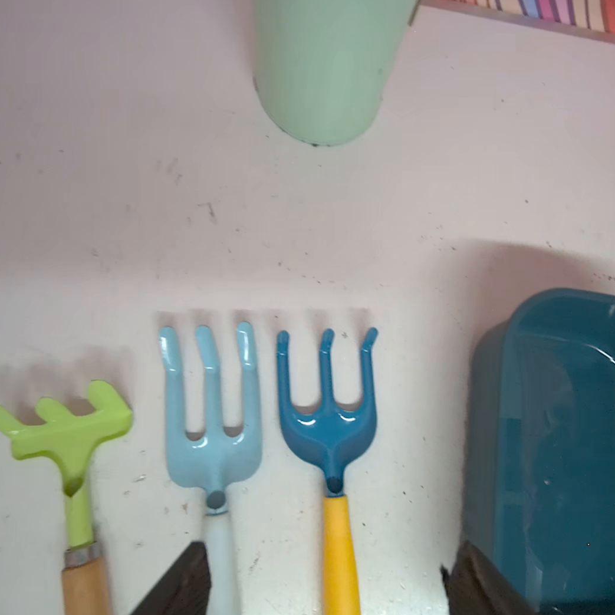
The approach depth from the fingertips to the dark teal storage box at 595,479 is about 17 centimetres.
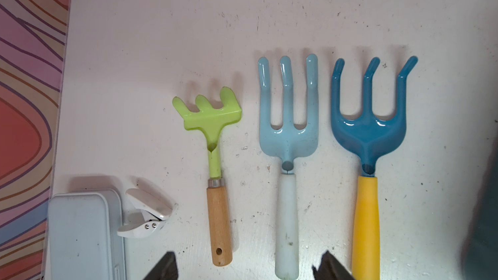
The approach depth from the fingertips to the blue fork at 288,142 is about 15 centimetres.
